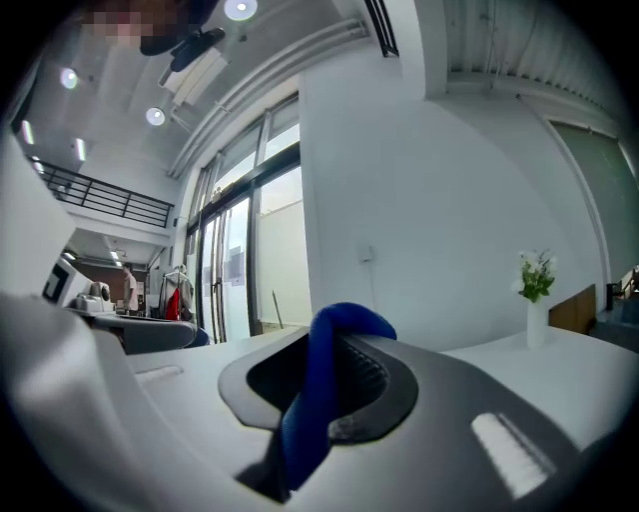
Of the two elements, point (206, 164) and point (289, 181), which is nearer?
point (289, 181)

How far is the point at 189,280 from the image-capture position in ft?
7.171

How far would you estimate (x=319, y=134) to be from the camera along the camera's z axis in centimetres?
108.2

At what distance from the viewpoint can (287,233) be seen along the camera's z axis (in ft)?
4.823

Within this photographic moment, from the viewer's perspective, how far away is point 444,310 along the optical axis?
1.962 ft

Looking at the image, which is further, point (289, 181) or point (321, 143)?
point (289, 181)

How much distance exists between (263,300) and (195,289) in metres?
1.796

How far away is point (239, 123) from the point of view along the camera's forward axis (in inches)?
90.64

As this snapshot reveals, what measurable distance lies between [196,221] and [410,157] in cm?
360.8

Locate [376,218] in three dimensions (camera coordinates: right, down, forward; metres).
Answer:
(0.308, -0.199, 0.813)

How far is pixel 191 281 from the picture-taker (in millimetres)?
2394

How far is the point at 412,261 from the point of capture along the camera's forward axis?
2.308 ft

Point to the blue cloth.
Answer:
[322,386]

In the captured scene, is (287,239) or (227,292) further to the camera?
(227,292)

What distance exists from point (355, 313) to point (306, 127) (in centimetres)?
163.1

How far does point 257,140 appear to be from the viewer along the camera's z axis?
2.243m

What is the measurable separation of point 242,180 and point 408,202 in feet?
6.858

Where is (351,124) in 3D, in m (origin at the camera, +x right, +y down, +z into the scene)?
(0.231, -1.005, 0.956)
